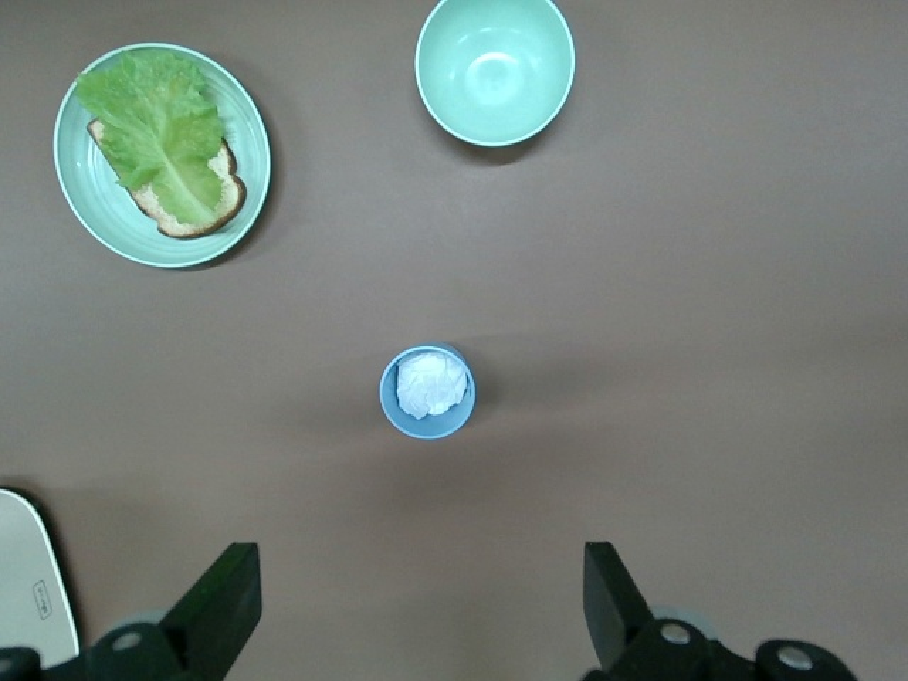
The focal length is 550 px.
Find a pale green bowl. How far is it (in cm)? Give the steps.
Pixel: (493, 57)
Edge pixels: (416, 73), (573, 73)
Apparent size = 573 - 416 = 157 px
Actual size ≈ 13.6 cm
Depth = focal length × actual size / apparent size = 550 × 13.6 / 157 = 47.6 cm
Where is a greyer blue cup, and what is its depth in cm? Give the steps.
Pixel: (430, 426)
Edge pixels: (407, 351), (449, 435)
Apparent size = √((449 - 407)² + (435 - 351)²) = 94 px
Actual size ≈ 8.6 cm
Depth = focal length × actual size / apparent size = 550 × 8.6 / 94 = 50.3 cm
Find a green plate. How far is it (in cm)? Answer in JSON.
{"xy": [102, 205], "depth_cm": 52.3}
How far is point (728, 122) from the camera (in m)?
0.519
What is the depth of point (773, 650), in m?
0.098
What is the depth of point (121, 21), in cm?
51.0
